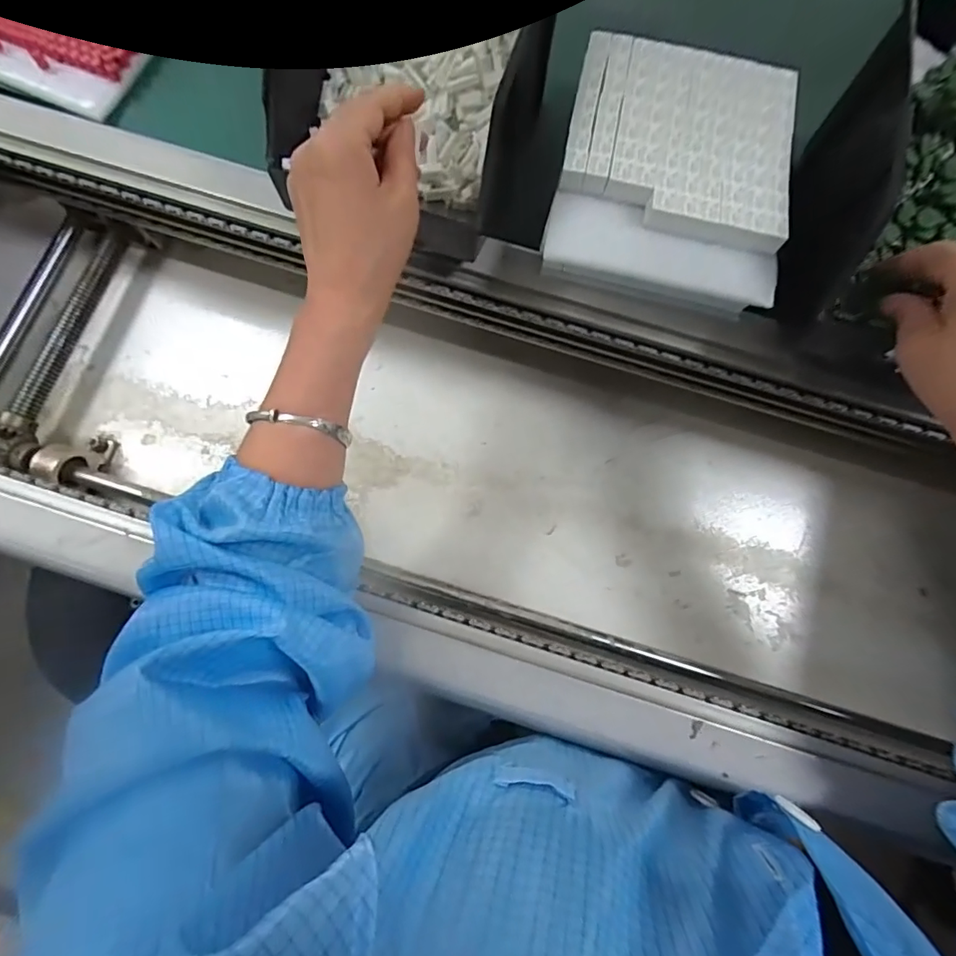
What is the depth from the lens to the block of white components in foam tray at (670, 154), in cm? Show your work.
Edge pixels: (708, 50), (652, 293)
Real span parallel to the image plane ≈ 18.7 cm
Span in the image = √((708 - 652)² + (293 - 50)²) = 249 px
Focal length ≈ 490 px
Depth = focal length · real span / span in the image = 490 · 18.7 / 249 = 36.8 cm
